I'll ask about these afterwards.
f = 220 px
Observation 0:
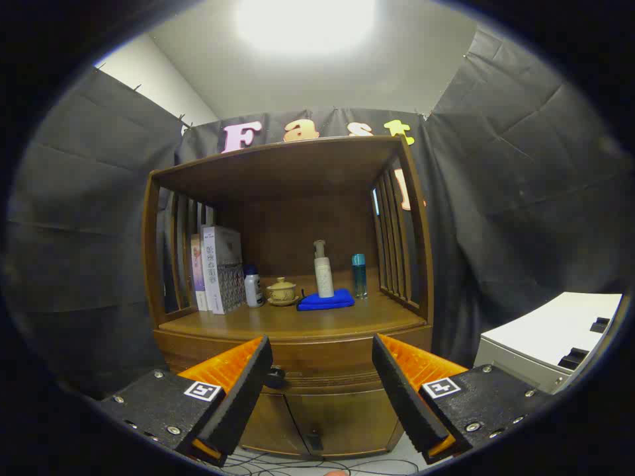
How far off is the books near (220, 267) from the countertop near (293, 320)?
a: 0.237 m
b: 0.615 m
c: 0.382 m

a: 0.237 m

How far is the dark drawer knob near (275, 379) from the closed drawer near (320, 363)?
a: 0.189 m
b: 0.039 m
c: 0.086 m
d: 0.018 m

c: 0.086 m

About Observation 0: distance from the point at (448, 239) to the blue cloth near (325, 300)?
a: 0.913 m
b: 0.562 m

a: 0.913 m

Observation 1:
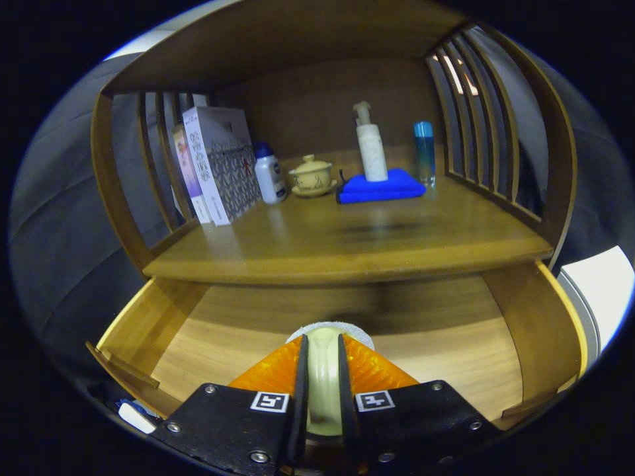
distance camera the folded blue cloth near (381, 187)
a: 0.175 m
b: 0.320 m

b: 0.320 m

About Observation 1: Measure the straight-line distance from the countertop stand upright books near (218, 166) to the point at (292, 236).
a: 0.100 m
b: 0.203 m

b: 0.203 m

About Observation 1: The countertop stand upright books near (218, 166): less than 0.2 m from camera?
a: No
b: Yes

a: No

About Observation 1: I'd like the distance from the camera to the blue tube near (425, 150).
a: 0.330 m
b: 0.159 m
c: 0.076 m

a: 0.330 m

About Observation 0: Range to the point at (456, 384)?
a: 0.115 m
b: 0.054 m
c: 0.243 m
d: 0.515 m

b: 0.054 m

